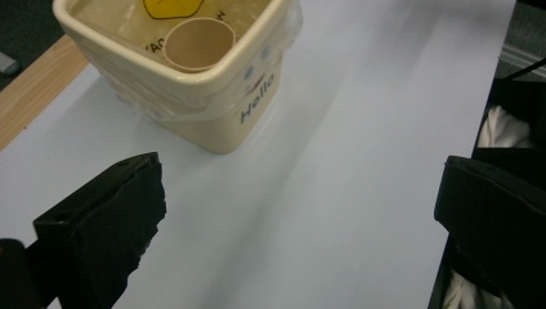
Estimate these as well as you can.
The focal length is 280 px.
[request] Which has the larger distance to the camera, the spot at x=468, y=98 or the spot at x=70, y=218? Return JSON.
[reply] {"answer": "spot at x=468, y=98"}
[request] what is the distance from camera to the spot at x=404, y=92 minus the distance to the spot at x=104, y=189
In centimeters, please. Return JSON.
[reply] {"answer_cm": 30.2}
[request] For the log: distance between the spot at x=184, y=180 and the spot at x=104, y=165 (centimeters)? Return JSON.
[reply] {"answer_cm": 10.0}
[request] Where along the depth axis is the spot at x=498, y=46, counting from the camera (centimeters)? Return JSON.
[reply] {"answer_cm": 40.1}
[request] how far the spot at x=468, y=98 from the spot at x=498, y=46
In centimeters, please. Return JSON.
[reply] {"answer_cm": 11.2}
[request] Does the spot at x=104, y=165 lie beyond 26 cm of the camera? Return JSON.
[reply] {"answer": true}
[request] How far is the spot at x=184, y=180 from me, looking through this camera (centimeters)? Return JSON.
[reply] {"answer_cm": 32.3}
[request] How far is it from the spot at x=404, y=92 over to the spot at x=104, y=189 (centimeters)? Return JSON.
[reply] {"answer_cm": 38.3}
